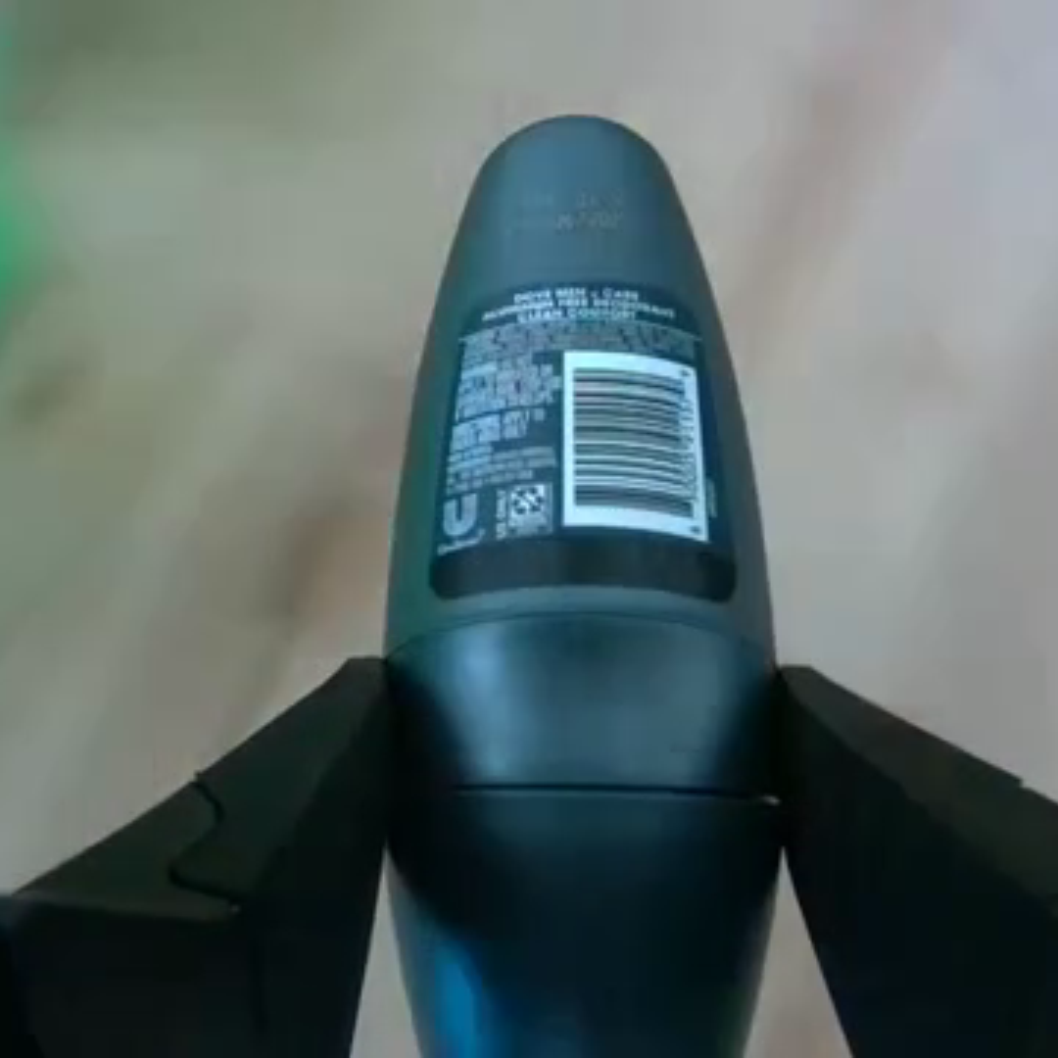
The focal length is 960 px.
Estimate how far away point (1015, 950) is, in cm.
6.1
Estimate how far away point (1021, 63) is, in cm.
20.8
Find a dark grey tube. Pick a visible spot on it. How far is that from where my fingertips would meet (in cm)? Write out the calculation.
Where the fingertips would meet: at (578, 704), depth ≈ 11.0 cm
Dark grey tube: at (577, 442), depth ≈ 9.9 cm
Ahead = object depth − fingertip depth = 9.9 − 11.0 = -1.1 cm
Right of the fingertips ≈ -0.1 cm
Down from the fingertips ≈ -2.9 cm
Distance = √(ahead² + right² + down²) = √((-1.1)² + (-0.1)² + (-2.9)²) = 3.1 cm
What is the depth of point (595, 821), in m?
0.087
